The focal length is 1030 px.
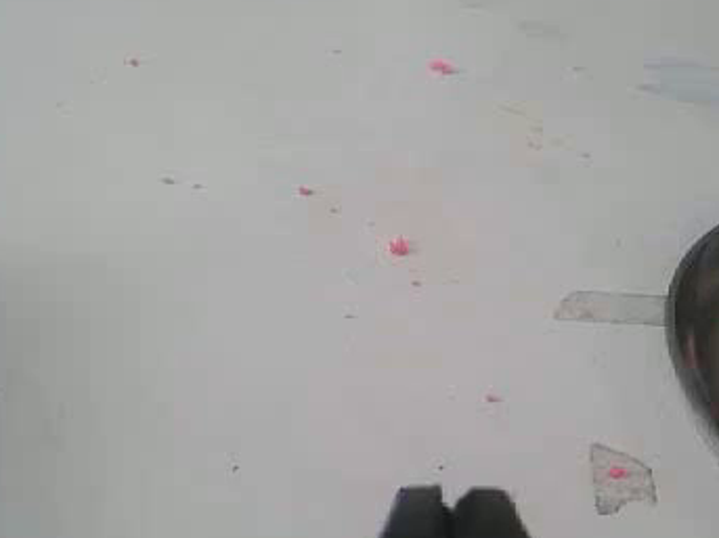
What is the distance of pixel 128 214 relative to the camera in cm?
46.5

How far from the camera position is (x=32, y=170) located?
494mm

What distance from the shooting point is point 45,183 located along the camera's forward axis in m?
0.485

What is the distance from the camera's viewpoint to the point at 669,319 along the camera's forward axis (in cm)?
38.1

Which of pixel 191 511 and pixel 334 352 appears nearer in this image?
pixel 191 511

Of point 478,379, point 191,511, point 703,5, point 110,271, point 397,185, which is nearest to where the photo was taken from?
point 191,511

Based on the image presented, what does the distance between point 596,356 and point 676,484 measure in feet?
0.221

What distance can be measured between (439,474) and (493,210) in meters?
0.173

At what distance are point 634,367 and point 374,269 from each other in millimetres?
116

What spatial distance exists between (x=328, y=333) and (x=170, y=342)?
5.8cm

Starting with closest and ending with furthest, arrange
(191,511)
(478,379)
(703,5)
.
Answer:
(191,511), (478,379), (703,5)

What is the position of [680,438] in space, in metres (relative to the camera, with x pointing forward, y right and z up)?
(0.352, 0.112, -0.059)

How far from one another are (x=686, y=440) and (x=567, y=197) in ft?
0.541

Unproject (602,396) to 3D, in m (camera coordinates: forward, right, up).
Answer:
(0.368, 0.088, -0.046)

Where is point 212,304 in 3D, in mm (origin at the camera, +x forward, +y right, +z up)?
(410, -57, -14)

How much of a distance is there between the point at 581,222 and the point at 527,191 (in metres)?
0.036

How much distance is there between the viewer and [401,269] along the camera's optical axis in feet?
1.425

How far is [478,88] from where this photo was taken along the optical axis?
587mm

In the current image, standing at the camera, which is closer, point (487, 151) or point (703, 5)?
point (487, 151)

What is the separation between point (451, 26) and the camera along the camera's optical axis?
66.4cm

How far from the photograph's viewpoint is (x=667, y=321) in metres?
0.381

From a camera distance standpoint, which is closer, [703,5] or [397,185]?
[397,185]

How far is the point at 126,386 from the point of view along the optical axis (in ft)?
1.210
